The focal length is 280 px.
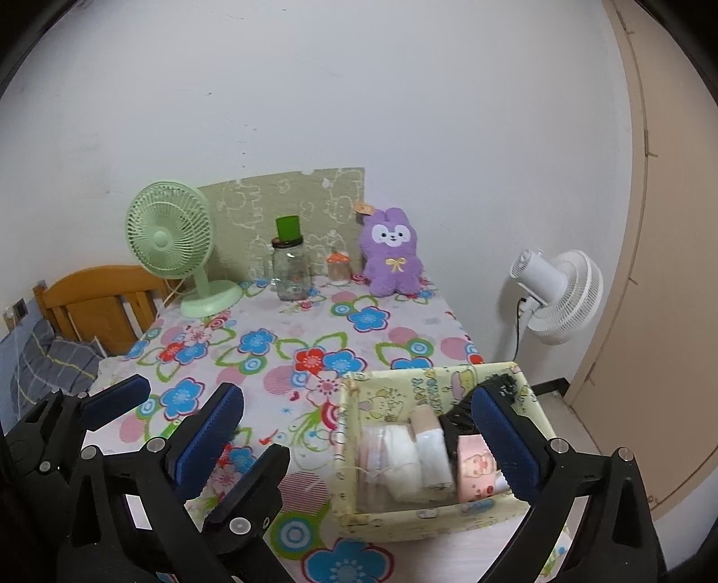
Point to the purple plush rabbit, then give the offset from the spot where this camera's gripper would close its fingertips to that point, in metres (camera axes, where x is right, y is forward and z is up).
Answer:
[393,254], offset (0.081, 0.484, 0.157)

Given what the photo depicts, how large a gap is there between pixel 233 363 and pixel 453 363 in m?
0.374

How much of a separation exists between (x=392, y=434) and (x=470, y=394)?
0.093 meters

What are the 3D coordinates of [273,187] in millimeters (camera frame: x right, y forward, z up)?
(-211, 633, 305)

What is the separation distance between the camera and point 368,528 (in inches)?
5.61

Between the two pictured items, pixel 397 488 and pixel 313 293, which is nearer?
pixel 397 488

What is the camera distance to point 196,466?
0.068 meters

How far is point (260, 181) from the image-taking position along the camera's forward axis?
0.622 metres

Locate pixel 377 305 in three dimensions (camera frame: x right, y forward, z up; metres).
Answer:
(0.044, 0.597, 0.004)

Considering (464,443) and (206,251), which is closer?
(464,443)

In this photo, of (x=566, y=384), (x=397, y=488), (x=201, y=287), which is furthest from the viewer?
(x=566, y=384)

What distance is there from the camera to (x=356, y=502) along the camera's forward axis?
21.8 cm

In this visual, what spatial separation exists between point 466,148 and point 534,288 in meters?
0.416

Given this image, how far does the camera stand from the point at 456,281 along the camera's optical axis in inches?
31.40

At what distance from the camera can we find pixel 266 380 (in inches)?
16.09

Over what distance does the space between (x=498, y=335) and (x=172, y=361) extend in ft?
3.280

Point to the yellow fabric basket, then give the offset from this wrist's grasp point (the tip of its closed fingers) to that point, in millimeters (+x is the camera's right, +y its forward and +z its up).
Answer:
[404, 523], offset (31, 14, -109)

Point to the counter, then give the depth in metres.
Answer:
(287,332), 0.522 metres

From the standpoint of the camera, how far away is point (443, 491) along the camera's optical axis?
212mm

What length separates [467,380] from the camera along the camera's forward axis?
27.9 centimetres
